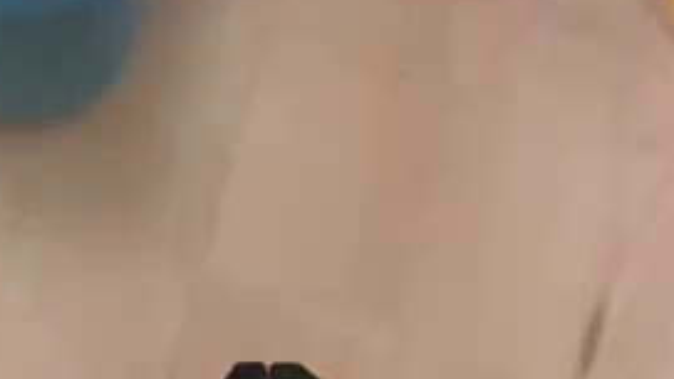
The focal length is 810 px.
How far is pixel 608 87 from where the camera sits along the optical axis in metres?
0.240

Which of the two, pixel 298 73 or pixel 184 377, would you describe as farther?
pixel 298 73

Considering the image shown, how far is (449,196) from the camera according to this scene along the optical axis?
0.219 m

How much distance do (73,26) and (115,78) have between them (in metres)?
0.057

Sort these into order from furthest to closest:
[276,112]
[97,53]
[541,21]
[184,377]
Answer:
[541,21] → [276,112] → [184,377] → [97,53]

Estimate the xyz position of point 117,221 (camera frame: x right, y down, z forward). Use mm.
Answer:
(-55, 8, 196)

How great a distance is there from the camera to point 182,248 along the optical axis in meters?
0.198

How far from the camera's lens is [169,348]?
189mm

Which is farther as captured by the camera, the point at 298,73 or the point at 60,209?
the point at 298,73

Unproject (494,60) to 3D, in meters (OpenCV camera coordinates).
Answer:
(0.041, -0.034, 0.235)

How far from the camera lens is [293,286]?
20.1cm

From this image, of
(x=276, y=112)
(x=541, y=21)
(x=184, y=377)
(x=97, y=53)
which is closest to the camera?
(x=97, y=53)

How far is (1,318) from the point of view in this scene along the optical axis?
7.14 inches

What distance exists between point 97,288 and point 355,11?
104 mm

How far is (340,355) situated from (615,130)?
99mm

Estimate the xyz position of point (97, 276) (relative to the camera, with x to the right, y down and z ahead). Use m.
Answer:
(-0.059, 0.021, 0.190)

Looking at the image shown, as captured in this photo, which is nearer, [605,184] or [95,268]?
[95,268]

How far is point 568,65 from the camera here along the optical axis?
24.0cm

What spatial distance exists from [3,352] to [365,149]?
106 mm

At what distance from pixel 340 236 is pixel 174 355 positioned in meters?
0.052

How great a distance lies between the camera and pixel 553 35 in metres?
0.242

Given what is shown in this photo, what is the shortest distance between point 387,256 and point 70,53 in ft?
0.313

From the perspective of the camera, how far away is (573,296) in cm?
21.8
